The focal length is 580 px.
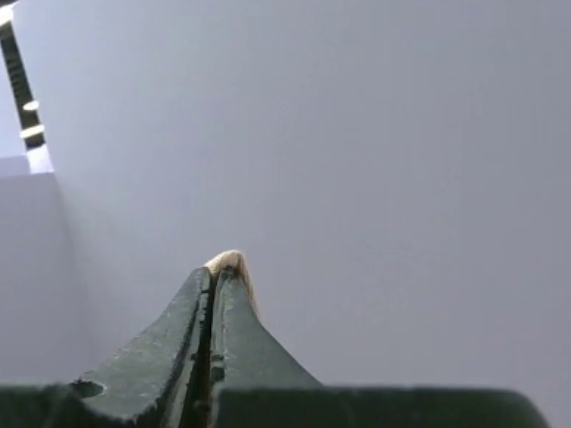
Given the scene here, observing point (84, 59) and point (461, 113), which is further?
point (84, 59)

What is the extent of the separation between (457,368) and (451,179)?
0.743 ft

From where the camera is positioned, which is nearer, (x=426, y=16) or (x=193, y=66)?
(x=426, y=16)

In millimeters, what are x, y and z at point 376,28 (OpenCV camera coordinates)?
(103, -212, 668)

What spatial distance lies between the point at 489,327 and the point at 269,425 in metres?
0.687

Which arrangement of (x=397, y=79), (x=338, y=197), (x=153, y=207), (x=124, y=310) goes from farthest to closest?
(x=124, y=310)
(x=153, y=207)
(x=338, y=197)
(x=397, y=79)

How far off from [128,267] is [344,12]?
22.16 inches

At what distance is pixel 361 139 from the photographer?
70.6 cm

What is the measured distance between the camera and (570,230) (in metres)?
0.606

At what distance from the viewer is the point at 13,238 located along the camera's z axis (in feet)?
3.222

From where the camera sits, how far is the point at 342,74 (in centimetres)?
70.0

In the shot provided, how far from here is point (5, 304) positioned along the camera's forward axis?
3.160 feet

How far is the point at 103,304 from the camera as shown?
1044 millimetres

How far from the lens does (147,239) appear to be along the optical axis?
0.945 metres

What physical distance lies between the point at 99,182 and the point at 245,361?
0.954 meters

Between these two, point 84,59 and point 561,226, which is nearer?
point 561,226

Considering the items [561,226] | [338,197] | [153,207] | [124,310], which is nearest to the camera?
[561,226]

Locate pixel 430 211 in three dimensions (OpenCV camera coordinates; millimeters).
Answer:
(165, -3, 678)

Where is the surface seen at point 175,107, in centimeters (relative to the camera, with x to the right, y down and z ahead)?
(-16.5, -15.9, 85.3)

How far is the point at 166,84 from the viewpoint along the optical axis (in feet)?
2.800

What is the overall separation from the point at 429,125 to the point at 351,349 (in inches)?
12.19

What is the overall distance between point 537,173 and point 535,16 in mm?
155

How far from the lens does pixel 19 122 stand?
42.32 inches
